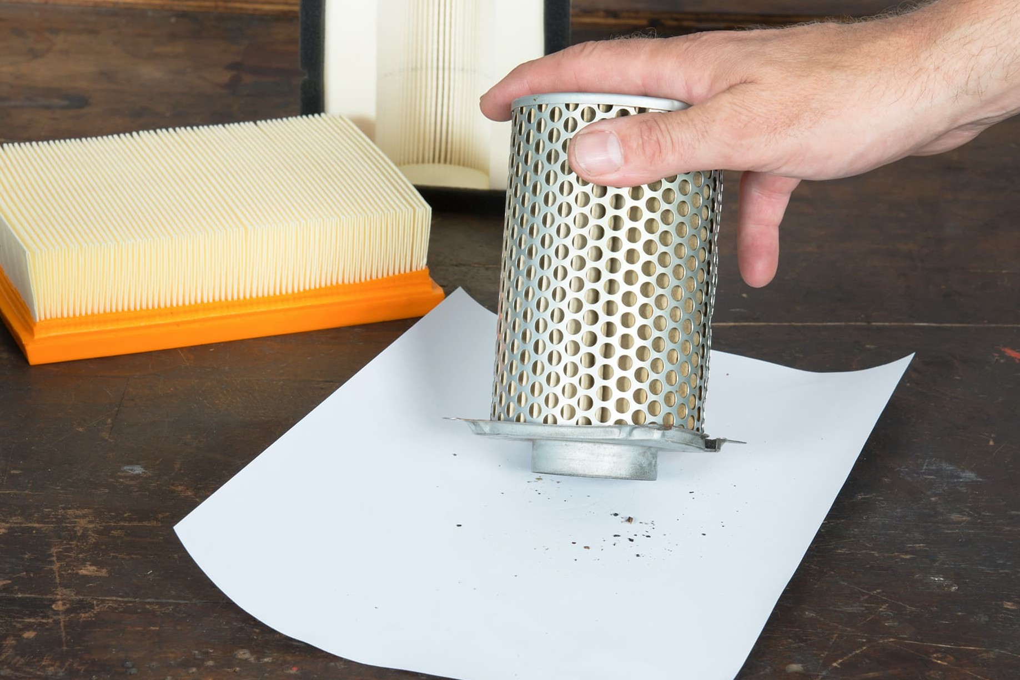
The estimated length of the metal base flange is 105 mm.
